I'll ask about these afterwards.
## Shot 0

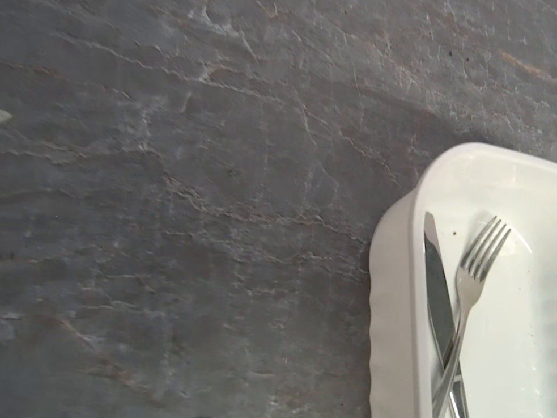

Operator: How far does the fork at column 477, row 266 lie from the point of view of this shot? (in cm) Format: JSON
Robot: {"estimate_cm": 22.9}
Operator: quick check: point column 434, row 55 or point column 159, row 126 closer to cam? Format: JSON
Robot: {"estimate": "point column 159, row 126"}
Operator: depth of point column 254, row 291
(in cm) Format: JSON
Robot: {"estimate_cm": 19.2}
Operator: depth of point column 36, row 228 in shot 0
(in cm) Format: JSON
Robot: {"estimate_cm": 18.0}
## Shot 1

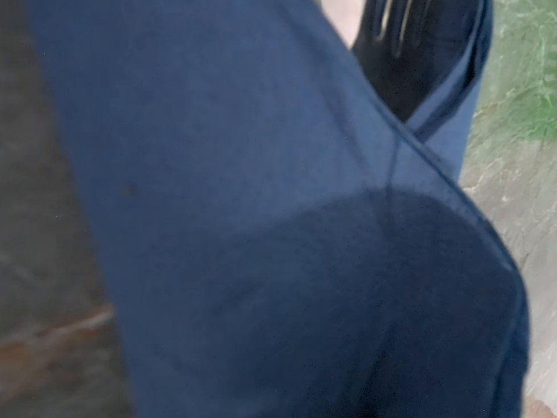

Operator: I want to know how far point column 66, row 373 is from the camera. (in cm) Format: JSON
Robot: {"estimate_cm": 7.0}
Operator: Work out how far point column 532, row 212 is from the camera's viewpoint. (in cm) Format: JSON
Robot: {"estimate_cm": 14.6}
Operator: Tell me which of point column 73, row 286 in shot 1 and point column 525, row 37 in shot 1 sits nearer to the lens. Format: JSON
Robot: {"estimate": "point column 73, row 286 in shot 1"}
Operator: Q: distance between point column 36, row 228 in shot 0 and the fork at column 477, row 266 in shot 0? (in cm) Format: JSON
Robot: {"estimate_cm": 22.7}
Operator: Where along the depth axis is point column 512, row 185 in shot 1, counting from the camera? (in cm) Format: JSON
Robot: {"estimate_cm": 12.9}
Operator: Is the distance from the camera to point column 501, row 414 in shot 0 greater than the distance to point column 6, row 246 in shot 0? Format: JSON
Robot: {"estimate": true}
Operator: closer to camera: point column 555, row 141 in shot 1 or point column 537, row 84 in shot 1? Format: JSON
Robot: {"estimate": "point column 537, row 84 in shot 1"}
